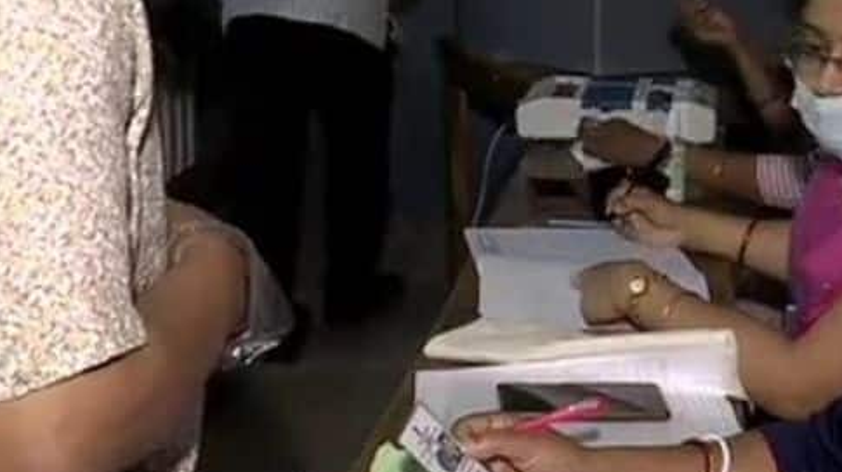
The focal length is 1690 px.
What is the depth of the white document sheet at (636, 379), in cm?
153.9
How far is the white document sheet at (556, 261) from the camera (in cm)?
189.7
